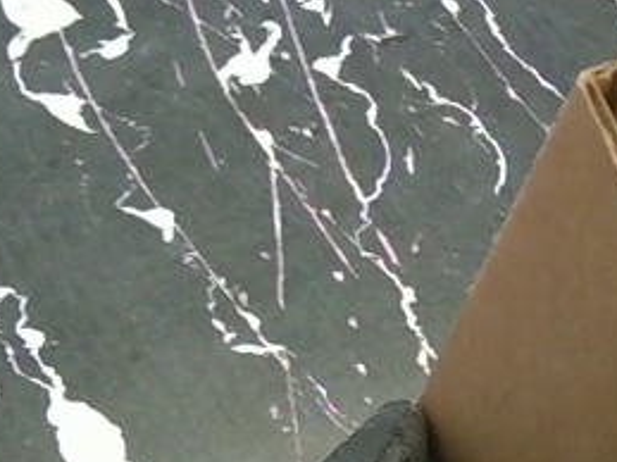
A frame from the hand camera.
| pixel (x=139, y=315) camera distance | 21 cm |
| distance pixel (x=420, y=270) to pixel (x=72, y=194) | 7 cm |
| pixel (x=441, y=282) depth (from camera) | 22 cm |
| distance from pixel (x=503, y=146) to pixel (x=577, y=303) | 15 cm |
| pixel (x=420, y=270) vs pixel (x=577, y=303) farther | pixel (x=420, y=270) |
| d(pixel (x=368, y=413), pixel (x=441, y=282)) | 4 cm |
